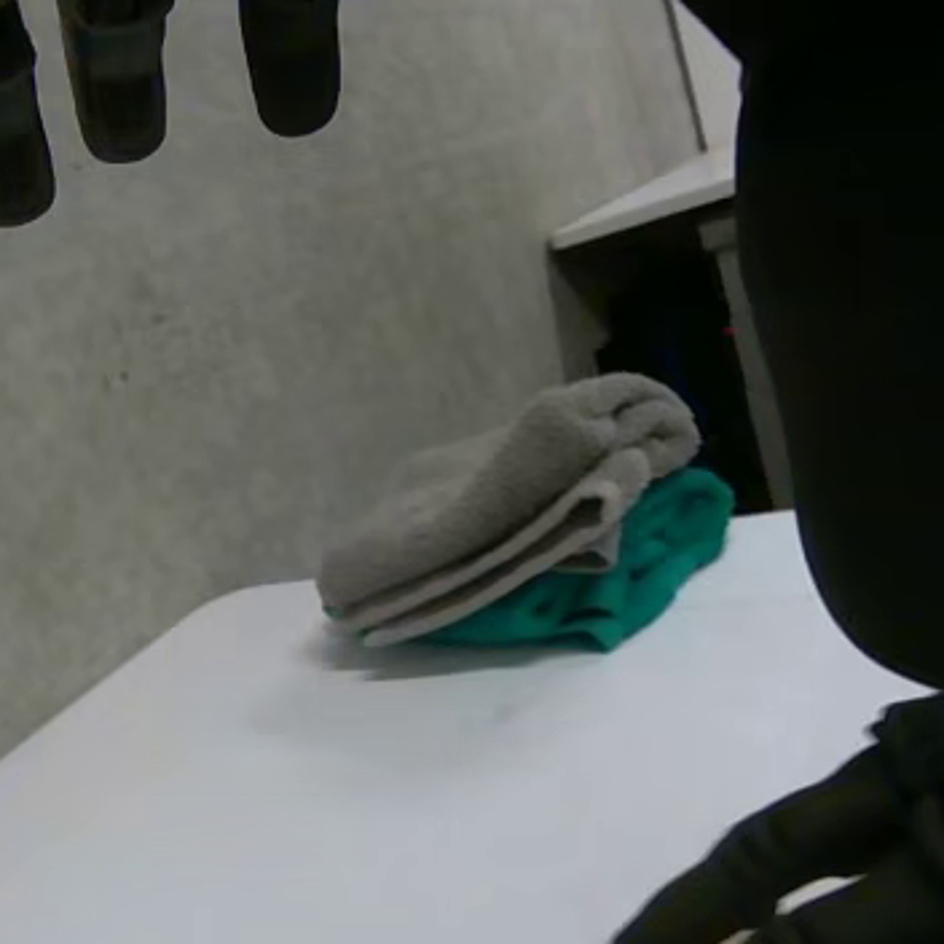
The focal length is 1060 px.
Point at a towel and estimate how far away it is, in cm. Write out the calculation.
Pixel: (478, 513)
Edges: (322, 598), (692, 420)
Apparent span = √((692 - 322)² + (598 - 420)²) = 411 px
Actual span ≈ 24.3 cm
Distance from the camera = focal length · actual span / apparent span = 1060 · 24.3 / 411 = 62.7 cm
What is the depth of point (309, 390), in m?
1.117
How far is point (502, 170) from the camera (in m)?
1.572
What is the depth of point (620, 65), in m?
2.104
